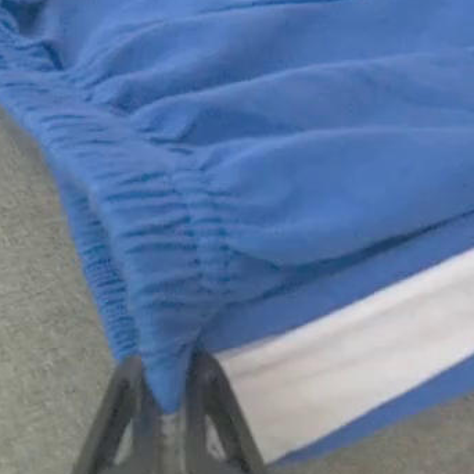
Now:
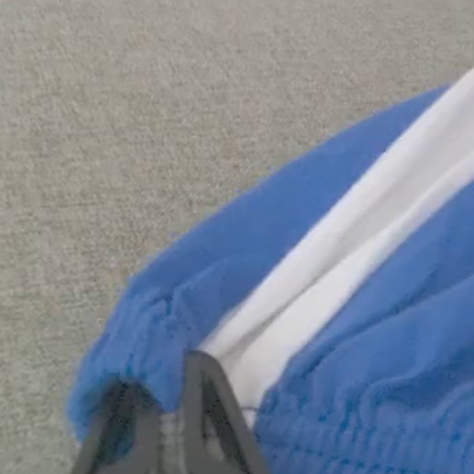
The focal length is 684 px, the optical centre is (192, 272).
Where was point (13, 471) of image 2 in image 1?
out of view
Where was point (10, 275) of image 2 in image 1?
out of view
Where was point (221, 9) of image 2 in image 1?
out of view
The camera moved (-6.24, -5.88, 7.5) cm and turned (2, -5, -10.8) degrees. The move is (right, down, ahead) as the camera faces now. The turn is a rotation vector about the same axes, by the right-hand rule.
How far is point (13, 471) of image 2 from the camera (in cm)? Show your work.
Same point in image 1: out of view, so can't triangulate
Depth ≈ 10.1 cm
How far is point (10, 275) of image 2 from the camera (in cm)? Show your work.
Same point in image 1: out of view, so can't triangulate
Depth ≈ 12.6 cm
